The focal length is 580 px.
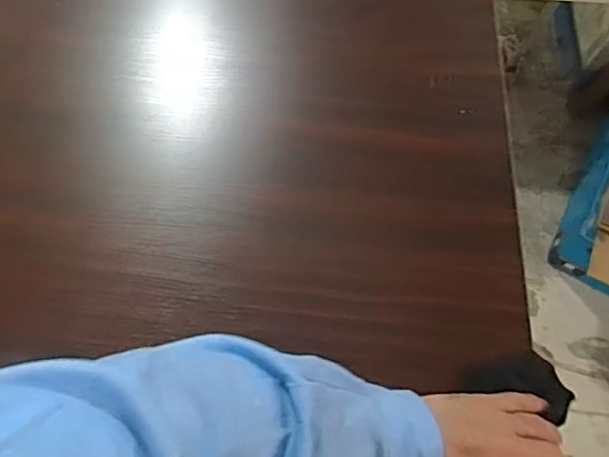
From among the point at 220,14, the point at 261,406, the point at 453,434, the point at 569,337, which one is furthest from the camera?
the point at 569,337

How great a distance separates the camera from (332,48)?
703 mm

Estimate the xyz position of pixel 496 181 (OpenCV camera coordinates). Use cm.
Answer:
(19.7, -5.2, 62.8)

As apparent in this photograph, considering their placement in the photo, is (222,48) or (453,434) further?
(222,48)

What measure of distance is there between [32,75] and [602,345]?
4.554ft

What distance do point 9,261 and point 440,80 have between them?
51.4cm

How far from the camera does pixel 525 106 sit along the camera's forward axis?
6.086 ft

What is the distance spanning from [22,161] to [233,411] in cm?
41.4

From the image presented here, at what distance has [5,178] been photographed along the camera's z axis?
23.43 inches

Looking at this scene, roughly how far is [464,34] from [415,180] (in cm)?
19.1

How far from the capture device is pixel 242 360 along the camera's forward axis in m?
0.387

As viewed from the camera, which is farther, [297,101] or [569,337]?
[569,337]

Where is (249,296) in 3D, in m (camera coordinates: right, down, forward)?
(-0.057, 0.065, 0.585)

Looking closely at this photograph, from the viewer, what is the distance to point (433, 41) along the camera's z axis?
0.684 metres

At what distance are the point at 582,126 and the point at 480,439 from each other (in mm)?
1411

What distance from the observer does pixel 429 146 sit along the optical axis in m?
0.660

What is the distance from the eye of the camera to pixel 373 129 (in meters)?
0.678

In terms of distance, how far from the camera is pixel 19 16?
66.3 centimetres

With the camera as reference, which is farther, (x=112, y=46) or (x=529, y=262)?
(x=529, y=262)

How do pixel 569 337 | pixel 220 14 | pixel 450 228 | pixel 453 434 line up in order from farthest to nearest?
pixel 569 337
pixel 220 14
pixel 450 228
pixel 453 434

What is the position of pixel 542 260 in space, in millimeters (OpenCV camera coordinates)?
(581, 68, 1534)

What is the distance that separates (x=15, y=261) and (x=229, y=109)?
0.295 meters

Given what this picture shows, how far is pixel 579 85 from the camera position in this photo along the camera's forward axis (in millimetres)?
1695
